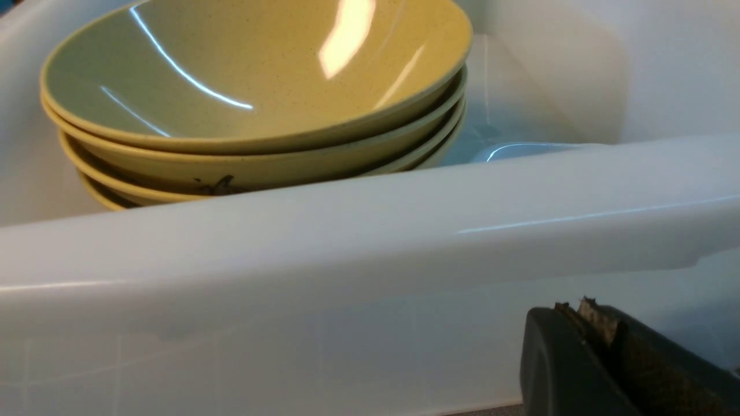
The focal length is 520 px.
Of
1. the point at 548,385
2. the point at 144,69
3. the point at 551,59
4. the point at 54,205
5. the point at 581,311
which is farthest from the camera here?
the point at 551,59

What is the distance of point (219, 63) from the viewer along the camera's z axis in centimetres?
37.7

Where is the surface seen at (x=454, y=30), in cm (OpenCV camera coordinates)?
(4.7, -10.7, 30.3)

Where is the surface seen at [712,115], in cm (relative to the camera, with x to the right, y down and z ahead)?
(18.8, -5.5, 29.0)

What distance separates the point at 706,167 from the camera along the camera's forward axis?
13.9 cm

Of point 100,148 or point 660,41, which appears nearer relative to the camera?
point 100,148

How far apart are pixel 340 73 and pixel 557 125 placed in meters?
0.189

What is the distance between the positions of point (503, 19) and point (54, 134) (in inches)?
18.30

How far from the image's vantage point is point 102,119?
0.274 metres

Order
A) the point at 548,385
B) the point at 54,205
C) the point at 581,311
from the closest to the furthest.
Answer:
the point at 548,385
the point at 581,311
the point at 54,205

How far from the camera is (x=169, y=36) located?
1.178 ft

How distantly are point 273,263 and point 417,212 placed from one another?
0.039 m

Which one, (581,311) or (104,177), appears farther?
(104,177)

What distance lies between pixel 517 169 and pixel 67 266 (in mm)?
117

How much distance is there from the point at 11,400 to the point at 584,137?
0.407m

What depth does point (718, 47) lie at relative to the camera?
281 millimetres

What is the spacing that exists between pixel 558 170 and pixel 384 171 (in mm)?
104

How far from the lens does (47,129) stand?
0.286 meters

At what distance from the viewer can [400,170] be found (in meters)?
0.241

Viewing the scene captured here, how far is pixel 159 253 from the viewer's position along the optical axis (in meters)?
0.130

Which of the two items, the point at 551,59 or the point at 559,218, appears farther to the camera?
the point at 551,59

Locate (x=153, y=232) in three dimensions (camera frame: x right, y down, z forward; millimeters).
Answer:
(-56, 5, 134)

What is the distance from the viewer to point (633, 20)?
35.4 centimetres
